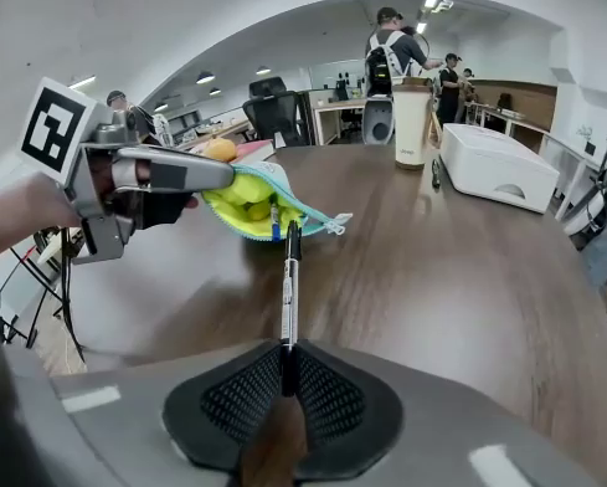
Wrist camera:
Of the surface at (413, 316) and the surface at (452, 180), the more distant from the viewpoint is the surface at (452, 180).
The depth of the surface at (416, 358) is 124mm.
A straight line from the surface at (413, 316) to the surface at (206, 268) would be 254mm long.
